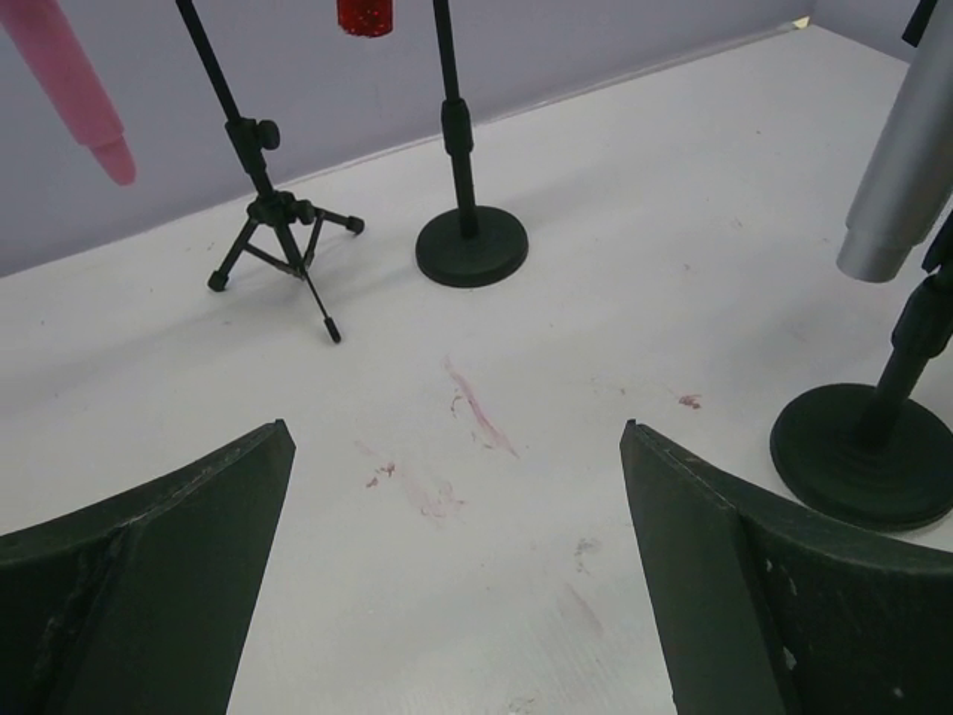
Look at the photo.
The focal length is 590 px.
> How far must I translate sideways so my jaws align with the pink microphone? Reply in plain English.
Should be 249 millimetres to the left.
> Estimate the camera's range to the pink microphone. Reply in plain English.
Approximately 357 millimetres.
